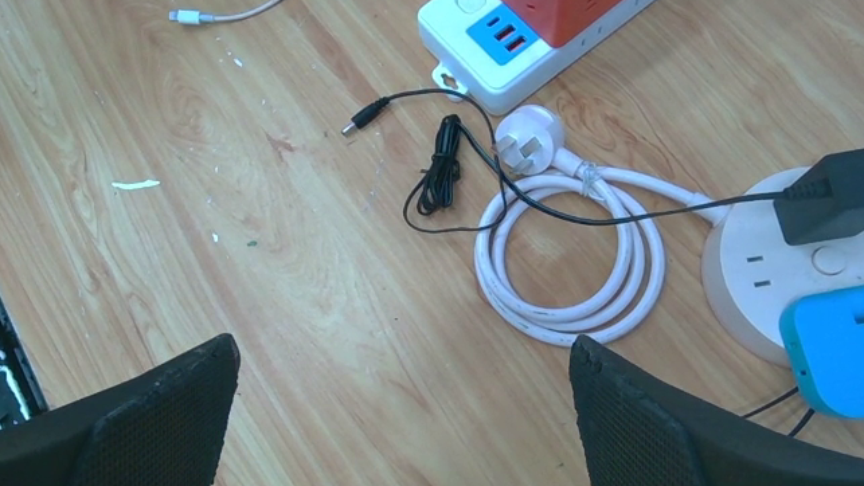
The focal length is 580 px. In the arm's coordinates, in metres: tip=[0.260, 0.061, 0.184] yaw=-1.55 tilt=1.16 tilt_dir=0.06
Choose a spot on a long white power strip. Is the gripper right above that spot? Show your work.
Long white power strip: pixel (491, 69)
Where the gripper would land: (442, 402)
Error right in the picture ≈ 0.031 m
Error up in the picture ≈ 0.184 m
Picture right, in the arm's axes = (cos(yaw), sin(yaw)) = (cos(-1.55), sin(-1.55)) = (0.021, -1.000)
Picture up, in the arm's axes = (-sin(yaw), cos(yaw)) = (1.000, 0.021)
Move = error right × picture right + error up × picture up = 0.031 × (0.021, -1.000) + 0.184 × (1.000, 0.021) = (0.185, -0.027) m
New position = tip + move = (0.260, 0.061) + (0.185, -0.027) = (0.445, 0.034) m
Length of the move = √(0.185² + (-0.027)²) = 0.187 m
Lined up (within 0.02 m)? 0.187 ≥ 0.02, so no
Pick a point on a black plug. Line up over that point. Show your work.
Black plug: pixel (863, 183)
Where the gripper would land: (442, 402)
Error right in the picture ≈ 0.180 m
Error up in the picture ≈ 0.081 m
Picture right, in the arm's axes = (cos(yaw), sin(yaw)) = (cos(-1.55), sin(-1.55)) = (0.021, -1.000)
Picture up, in the arm's axes = (-sin(yaw), cos(yaw)) = (1.000, 0.021)
Move = error right × picture right + error up × picture up = 0.180 × (0.021, -1.000) + 0.081 × (1.000, 0.021) = (0.085, -0.178) m
New position = tip + move = (0.260, 0.061) + (0.085, -0.178) = (0.345, -0.117) m
Length of the move = √(0.085² + (-0.178)²) = 0.197 m
Already lined up (within 0.02 m)? 0.197 ≥ 0.02, so no
